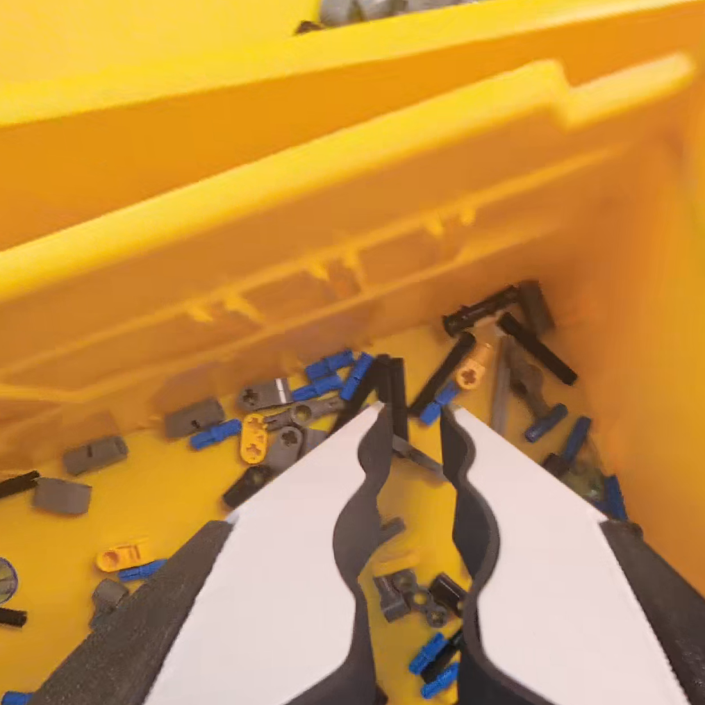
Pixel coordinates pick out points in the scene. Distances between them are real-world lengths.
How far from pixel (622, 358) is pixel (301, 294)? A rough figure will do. distance from pixel (301, 294) to pixel (622, 358) is roughly 89 mm
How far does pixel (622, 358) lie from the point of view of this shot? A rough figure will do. The camera depth at pixel (622, 358) is 148 mm.
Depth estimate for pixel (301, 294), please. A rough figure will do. Pixel (301, 294) has a depth from the camera of 119 mm.
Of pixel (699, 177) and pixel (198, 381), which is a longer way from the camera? Of the pair pixel (699, 177) and pixel (198, 381), the one farther out is pixel (198, 381).
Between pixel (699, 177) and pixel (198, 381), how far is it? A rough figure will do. From pixel (198, 381) to pixel (699, 177) it is 123 mm.
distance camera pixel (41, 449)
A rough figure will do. As far as I can tell, pixel (41, 449) is 166 mm from the camera.
